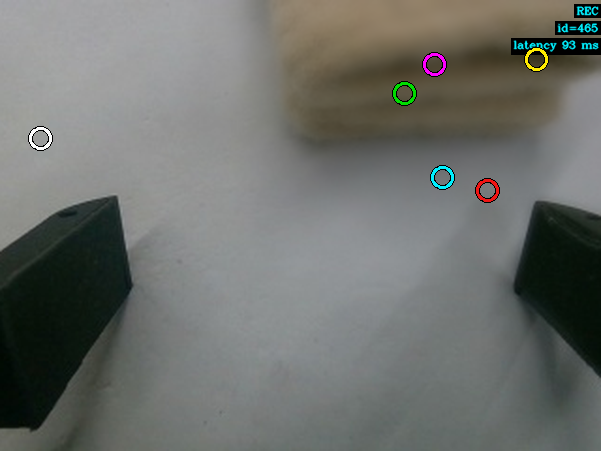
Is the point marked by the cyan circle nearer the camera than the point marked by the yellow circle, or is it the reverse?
The point marked by the yellow circle.

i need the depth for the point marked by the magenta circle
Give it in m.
0.089 m.

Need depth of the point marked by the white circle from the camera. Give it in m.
0.112 m.

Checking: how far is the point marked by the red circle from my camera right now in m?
0.110 m.

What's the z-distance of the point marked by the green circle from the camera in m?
0.092 m.

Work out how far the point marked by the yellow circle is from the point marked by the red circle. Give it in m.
0.035 m.

